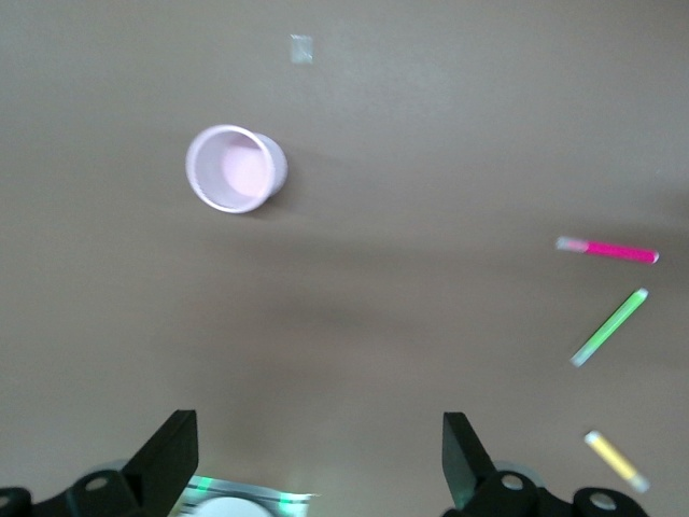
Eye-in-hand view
Q: Going by depth from the camera, is the surface at (208, 417) the nearer one relative to the surface at (214, 73)?
(A) Yes (B) No
A: B
Q: What's the depth to the surface at (120, 93)?
(A) 125 inches (B) 20 inches (C) 68 inches (D) 37 inches
A: B
Q: depth from camera for the surface at (346, 269)
(A) 41 inches (B) 75 inches (C) 22 inches
A: C
Q: Is the surface at (547, 74) less than 30 inches out from the lens?
(A) No (B) Yes
A: B
Q: The surface at (196, 229) — depth?
(A) 47 inches (B) 22 inches
A: B
Q: How far is the surface at (547, 74) to the surface at (613, 58)?
(A) 3 inches (B) 1 inch
A: A
Q: For this image, determine the depth of the surface at (613, 58).
(A) 42 inches (B) 19 inches (C) 28 inches (D) 61 inches
A: B
